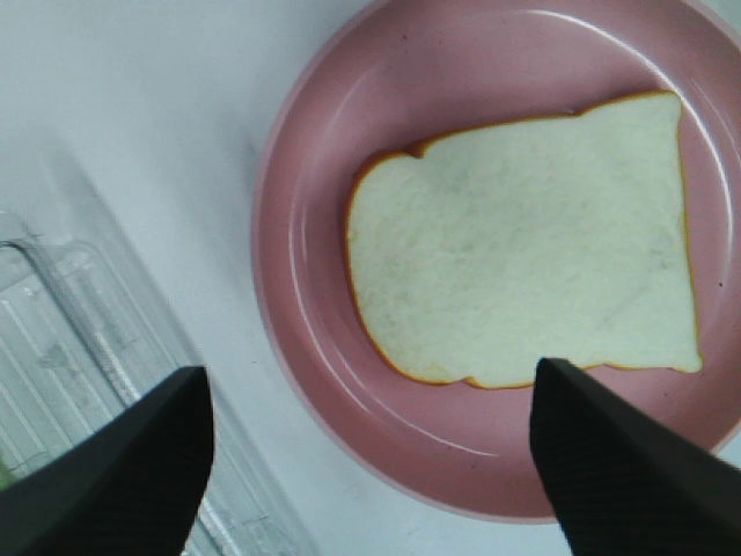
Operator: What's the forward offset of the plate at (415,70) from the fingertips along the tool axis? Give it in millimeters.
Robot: Approx. 131 millimeters.
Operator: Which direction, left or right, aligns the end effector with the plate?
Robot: I'd say right.
